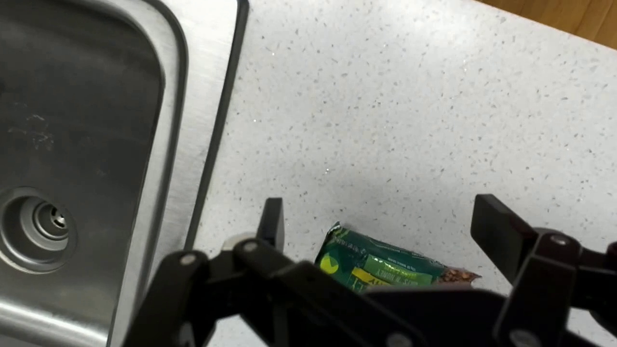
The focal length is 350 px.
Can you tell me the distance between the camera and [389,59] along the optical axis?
0.246 m

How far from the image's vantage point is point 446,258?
11.09 inches

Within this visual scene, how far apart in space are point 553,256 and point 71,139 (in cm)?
46.2

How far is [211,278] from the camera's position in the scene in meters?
0.107

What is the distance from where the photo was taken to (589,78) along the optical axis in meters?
0.244

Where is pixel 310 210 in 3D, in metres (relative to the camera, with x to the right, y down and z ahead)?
(-0.001, 0.032, 0.276)

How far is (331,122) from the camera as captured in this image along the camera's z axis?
259mm

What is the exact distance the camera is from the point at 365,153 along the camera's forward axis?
26.3 centimetres

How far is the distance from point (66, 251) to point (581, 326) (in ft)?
1.805

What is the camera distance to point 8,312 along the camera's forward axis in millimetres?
452

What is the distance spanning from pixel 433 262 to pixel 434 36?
0.168m

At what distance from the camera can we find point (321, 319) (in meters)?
0.080

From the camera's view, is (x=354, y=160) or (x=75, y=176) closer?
(x=354, y=160)

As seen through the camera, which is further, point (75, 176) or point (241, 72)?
point (75, 176)

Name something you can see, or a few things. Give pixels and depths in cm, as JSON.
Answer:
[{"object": "candy bar", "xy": [381, 260], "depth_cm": 25.8}]

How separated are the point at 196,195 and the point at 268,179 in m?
0.057

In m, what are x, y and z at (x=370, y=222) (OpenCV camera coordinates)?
(0.047, 0.042, 0.277)

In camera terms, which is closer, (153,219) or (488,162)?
(488,162)
